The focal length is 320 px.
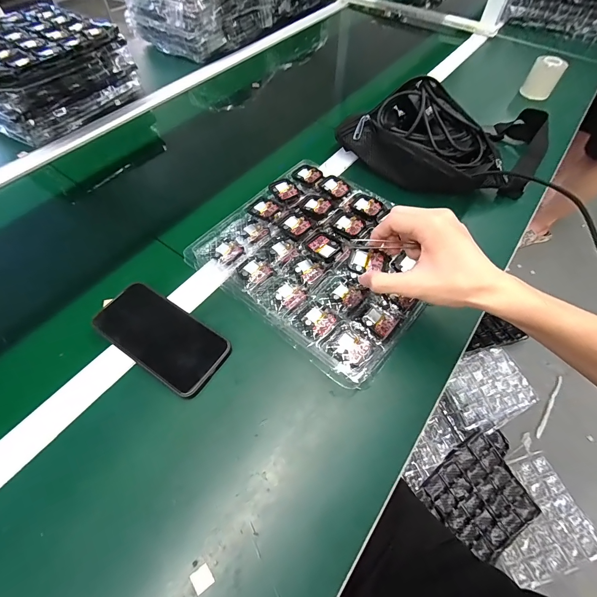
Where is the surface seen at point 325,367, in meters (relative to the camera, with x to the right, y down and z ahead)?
(0.030, 0.077, 0.350)

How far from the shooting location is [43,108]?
56.6cm

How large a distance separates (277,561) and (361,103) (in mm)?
1353

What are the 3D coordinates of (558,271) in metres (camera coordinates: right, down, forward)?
(1.203, -0.126, 1.465)

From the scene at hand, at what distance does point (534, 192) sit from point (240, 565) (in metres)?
0.638

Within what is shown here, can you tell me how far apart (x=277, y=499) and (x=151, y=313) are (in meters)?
0.245

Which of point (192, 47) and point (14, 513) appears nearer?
point (14, 513)

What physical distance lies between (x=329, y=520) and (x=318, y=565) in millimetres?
34

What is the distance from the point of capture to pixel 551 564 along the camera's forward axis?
0.817 m

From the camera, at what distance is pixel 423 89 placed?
18.96 inches

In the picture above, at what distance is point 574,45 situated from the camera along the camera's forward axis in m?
0.910

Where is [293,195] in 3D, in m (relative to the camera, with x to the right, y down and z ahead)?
(-0.008, -0.157, 0.483)

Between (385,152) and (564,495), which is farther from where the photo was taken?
(564,495)

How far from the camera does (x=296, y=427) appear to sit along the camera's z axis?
0.331 metres

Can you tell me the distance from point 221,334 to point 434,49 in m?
1.111

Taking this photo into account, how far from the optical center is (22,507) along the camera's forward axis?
0.292 m

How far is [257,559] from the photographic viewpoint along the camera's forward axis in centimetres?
27.6

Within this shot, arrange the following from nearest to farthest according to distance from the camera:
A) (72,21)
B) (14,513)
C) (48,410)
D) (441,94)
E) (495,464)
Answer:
(14,513) < (48,410) < (441,94) < (72,21) < (495,464)

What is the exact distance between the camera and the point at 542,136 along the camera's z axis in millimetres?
550

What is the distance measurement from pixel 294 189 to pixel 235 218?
0.103m

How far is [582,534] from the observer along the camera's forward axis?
33.36 inches

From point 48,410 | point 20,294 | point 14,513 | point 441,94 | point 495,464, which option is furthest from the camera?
point 20,294

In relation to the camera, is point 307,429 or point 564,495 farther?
point 564,495
